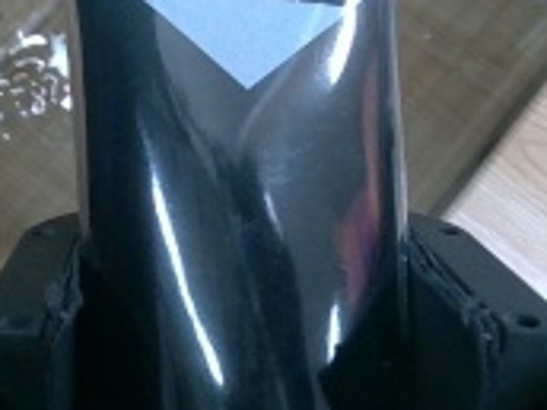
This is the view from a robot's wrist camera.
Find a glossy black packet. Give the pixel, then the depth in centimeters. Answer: (230, 163), 7.6 centimeters
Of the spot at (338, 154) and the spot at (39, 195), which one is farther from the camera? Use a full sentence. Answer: Given the spot at (39, 195) and the spot at (338, 154), the farther one from the lens is the spot at (39, 195).
